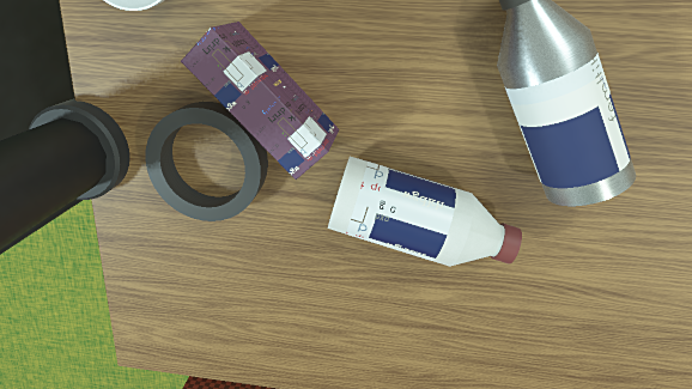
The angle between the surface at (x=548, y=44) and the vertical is 60 deg.
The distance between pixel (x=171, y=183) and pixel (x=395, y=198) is 20 centimeters.
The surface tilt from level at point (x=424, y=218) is 24 deg.
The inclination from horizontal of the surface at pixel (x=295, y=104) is 90 deg.
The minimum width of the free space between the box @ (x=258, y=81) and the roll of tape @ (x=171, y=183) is 2 centimeters.
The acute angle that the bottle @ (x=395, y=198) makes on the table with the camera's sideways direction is 16 deg.
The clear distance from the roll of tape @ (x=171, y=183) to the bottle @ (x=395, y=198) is 7 centimeters.
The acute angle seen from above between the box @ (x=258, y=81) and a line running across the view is 47 deg.
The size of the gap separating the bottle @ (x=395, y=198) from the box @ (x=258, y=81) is 2 centimeters.
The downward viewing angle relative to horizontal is 66 deg.
